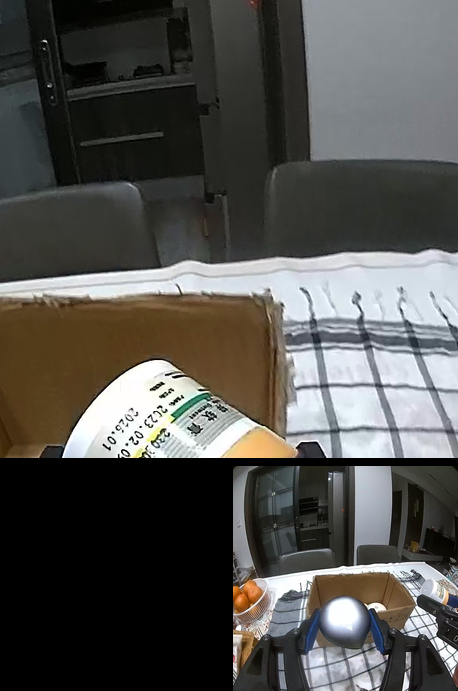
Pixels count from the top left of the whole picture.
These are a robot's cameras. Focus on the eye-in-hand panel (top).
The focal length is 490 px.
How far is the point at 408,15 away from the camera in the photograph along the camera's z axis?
130.8 cm

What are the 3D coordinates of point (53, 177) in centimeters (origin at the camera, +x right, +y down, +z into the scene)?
(-57.6, -18.8, 156.7)

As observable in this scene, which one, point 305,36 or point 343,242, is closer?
point 343,242

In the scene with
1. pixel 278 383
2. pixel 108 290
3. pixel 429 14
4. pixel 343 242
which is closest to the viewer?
pixel 278 383

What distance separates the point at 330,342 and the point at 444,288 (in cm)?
20.0

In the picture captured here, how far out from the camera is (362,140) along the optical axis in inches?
57.10

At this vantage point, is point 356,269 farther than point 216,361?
Yes

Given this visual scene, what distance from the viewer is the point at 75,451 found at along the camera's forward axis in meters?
0.085

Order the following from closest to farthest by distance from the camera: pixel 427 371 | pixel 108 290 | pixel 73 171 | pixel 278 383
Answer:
pixel 278 383, pixel 427 371, pixel 108 290, pixel 73 171

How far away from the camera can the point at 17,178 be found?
1.555 meters

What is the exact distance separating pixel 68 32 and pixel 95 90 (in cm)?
58.6

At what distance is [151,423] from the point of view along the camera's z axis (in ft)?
0.283

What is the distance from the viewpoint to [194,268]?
66.4cm

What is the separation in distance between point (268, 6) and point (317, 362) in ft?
4.057

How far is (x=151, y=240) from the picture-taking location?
2.250 ft

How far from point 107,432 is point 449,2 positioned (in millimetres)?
1585

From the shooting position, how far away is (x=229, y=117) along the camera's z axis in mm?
1649

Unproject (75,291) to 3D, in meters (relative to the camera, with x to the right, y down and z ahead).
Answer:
(-0.204, 0.080, 0.631)

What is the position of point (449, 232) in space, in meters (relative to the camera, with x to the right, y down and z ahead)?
(0.342, -0.008, 0.715)

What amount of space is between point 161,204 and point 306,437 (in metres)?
2.730

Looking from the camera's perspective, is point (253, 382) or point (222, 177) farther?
point (222, 177)

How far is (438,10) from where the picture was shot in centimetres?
129.9

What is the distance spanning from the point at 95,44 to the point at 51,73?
2.235m
